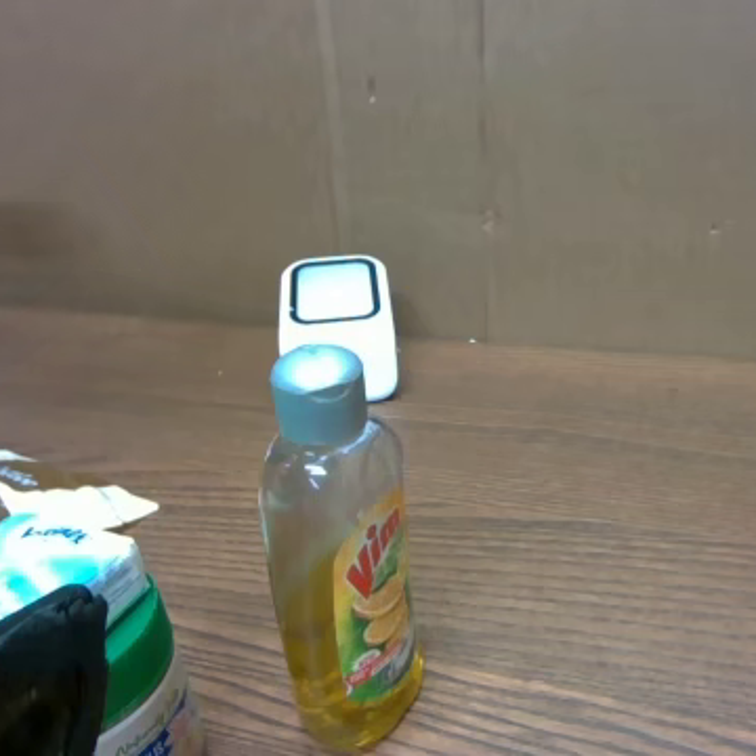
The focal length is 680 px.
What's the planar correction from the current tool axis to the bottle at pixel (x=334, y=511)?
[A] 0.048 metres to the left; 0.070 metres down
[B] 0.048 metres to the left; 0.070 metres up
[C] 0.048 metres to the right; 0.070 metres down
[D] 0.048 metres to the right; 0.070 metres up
A
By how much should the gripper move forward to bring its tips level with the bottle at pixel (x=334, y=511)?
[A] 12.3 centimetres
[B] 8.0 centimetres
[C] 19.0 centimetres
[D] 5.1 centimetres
A
